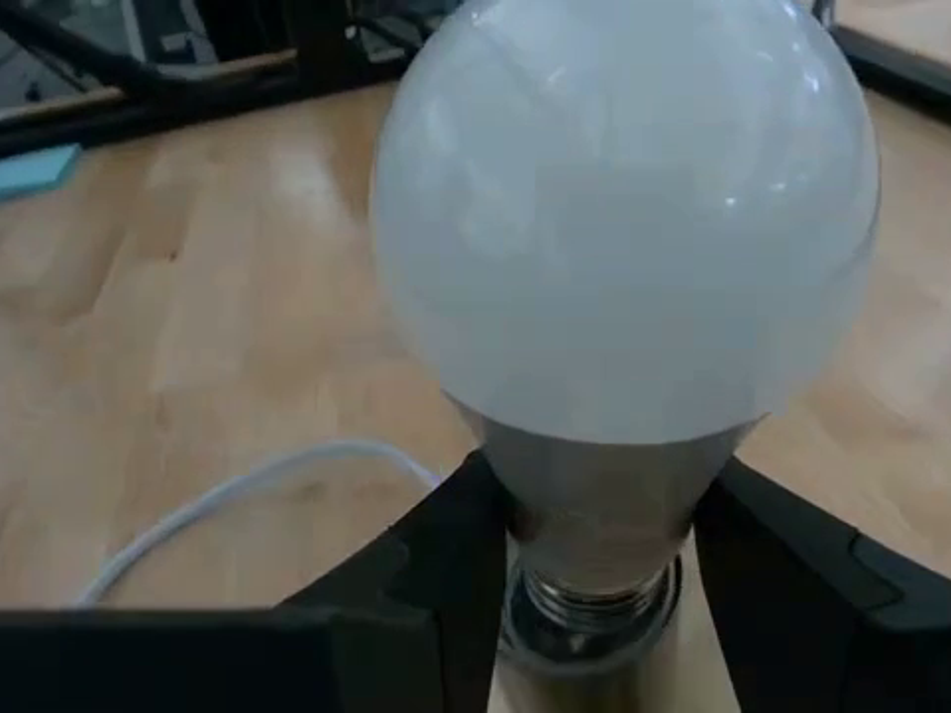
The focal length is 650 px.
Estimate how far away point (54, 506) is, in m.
0.250
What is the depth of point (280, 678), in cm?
3.6
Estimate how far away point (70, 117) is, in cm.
55.7
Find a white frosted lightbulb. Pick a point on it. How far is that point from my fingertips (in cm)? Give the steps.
Where the fingertips would meet: at (603, 469), depth ≈ 10.9 cm
White frosted lightbulb: at (625, 179), depth ≈ 5.7 cm
Ahead = object depth − fingertip depth = 5.7 − 10.9 = -5.2 cm
Right of the fingertips ≈ -0.3 cm
Down from the fingertips ≈ -3.4 cm
Distance = √(ahead² + right² + down²) = √((-5.2)² + (-0.3)² + (-3.4)²) = 6.2 cm
